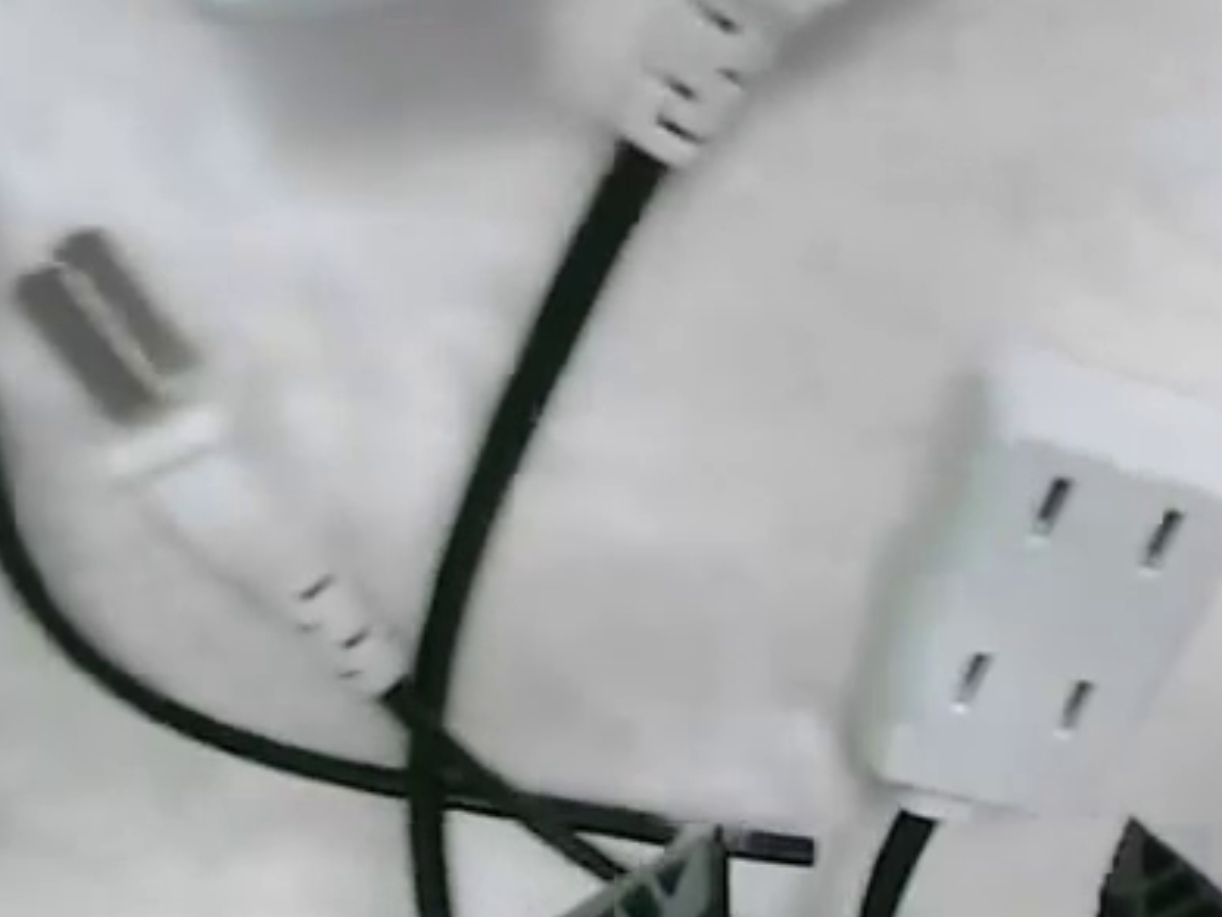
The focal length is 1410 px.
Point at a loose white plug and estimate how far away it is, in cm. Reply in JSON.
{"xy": [126, 375], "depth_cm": 13.8}
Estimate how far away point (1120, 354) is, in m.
0.141
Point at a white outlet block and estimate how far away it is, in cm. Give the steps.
Position in the image: (1048, 622)
Edge pixels: (901, 530), (1172, 664)
Span in pixels = √((1172 - 901)² + (664 - 530)²) = 302 px
True span ≈ 3.4 cm
Distance from the camera = focal length · true span / span in pixels = 1410 · 3.4 / 302 = 15.9 cm
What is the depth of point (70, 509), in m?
0.148
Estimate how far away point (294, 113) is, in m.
0.124
